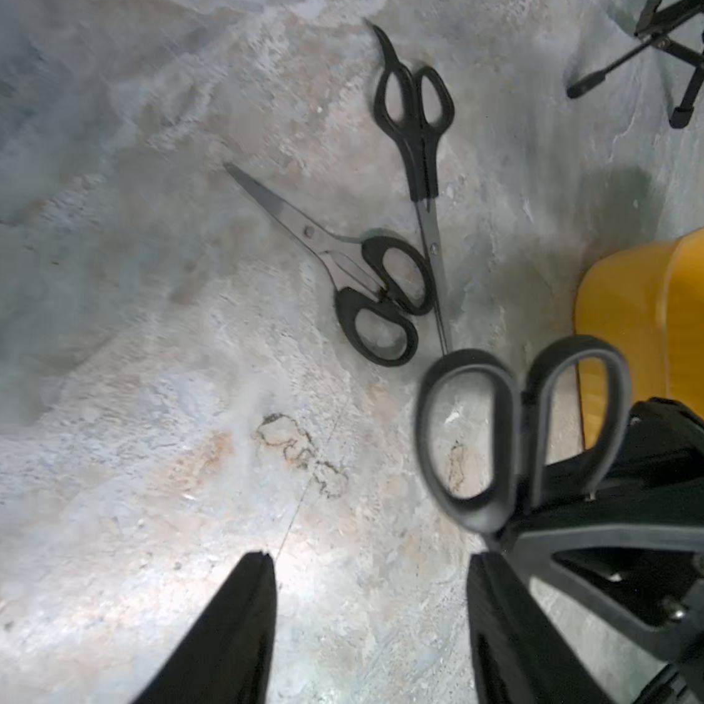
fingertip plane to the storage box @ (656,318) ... 18 centimetres.
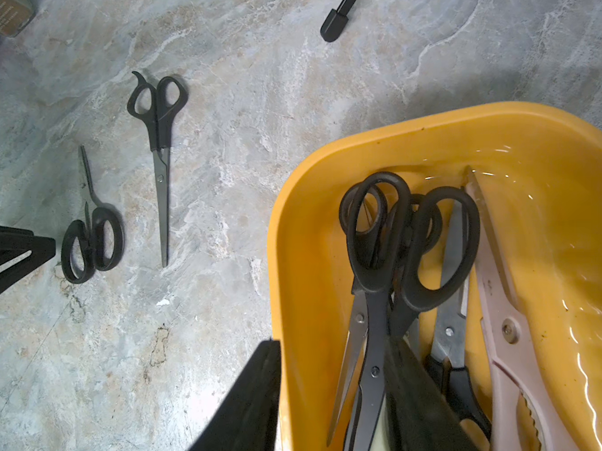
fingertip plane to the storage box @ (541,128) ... 7 centimetres.
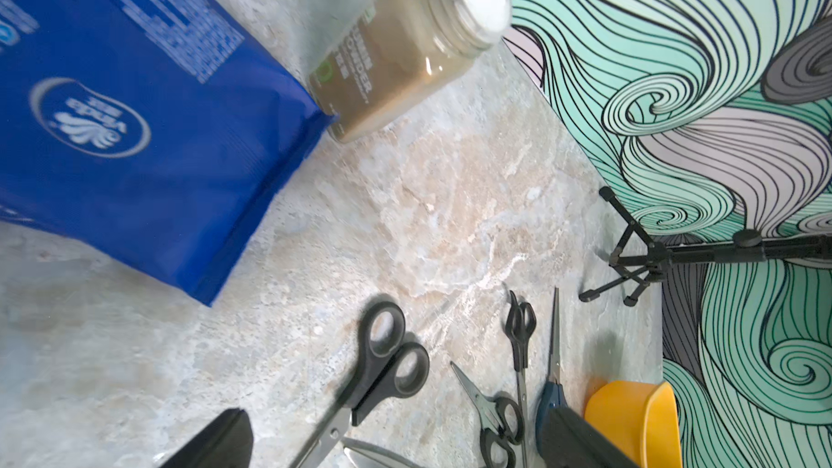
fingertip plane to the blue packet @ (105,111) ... 5 centimetres.
